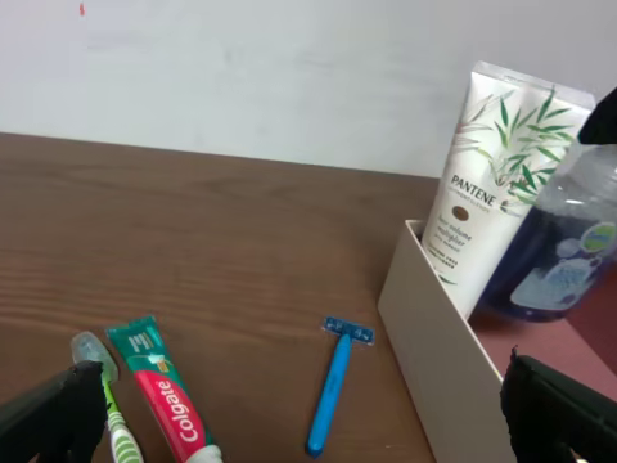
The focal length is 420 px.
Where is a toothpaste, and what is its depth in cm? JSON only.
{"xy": [136, 341], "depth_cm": 28.5}
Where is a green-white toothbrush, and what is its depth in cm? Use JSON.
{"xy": [89, 349], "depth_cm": 26.1}
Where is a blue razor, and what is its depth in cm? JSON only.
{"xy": [351, 332], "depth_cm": 33.4}
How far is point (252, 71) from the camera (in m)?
0.540
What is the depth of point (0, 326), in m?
0.294
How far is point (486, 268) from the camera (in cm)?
26.8
